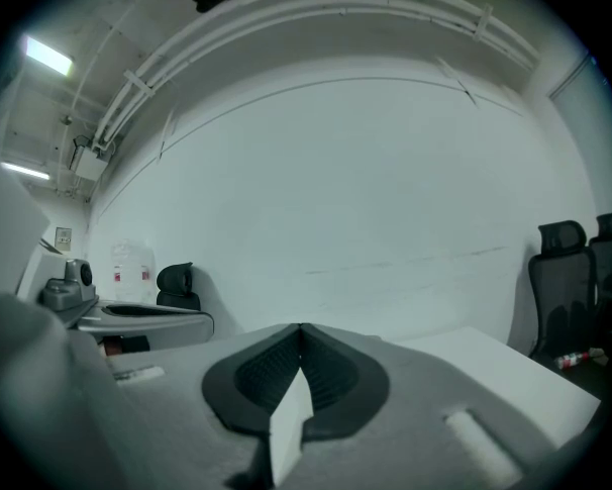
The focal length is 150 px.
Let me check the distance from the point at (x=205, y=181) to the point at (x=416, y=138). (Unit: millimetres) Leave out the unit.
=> 1123
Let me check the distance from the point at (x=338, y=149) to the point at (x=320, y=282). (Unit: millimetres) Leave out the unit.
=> 589
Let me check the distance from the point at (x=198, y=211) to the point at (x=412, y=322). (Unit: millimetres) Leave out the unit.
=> 1165
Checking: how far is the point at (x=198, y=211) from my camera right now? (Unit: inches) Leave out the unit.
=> 28.8
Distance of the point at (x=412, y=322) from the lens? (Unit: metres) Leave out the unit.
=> 0.509
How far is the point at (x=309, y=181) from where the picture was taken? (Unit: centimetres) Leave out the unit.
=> 63.3
